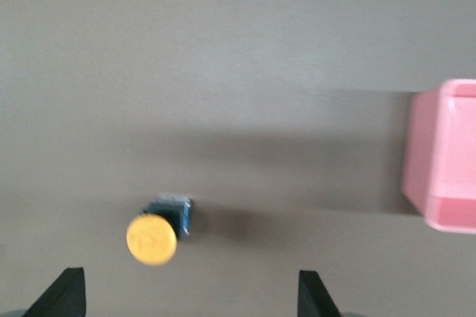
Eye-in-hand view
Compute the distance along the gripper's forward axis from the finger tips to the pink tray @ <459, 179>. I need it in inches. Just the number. 6.3
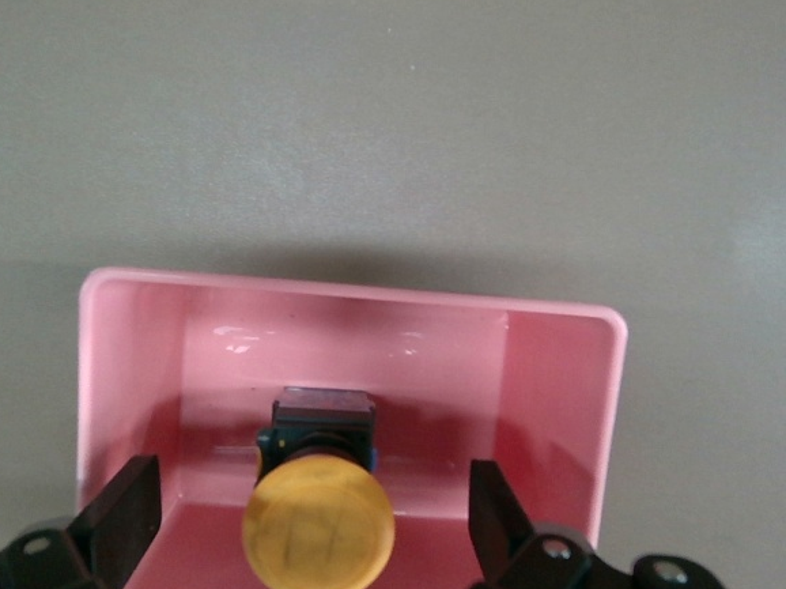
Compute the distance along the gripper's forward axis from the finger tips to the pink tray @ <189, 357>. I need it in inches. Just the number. 1.8
